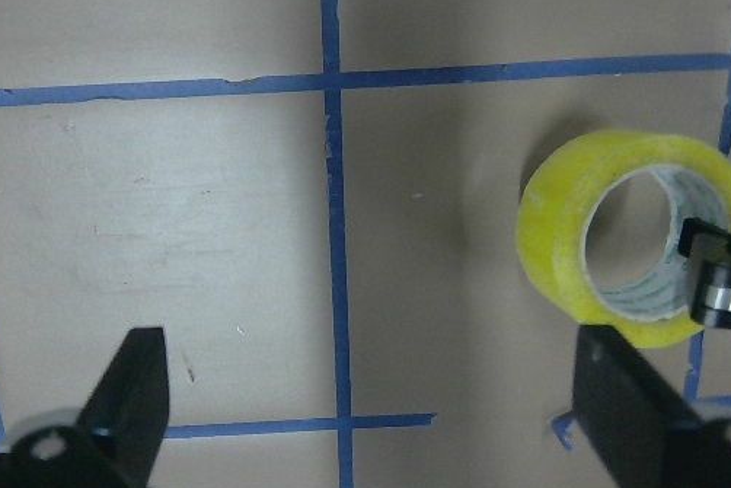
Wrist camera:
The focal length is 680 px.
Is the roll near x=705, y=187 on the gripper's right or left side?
Right.

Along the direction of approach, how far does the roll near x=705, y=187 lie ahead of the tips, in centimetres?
19.8 cm.

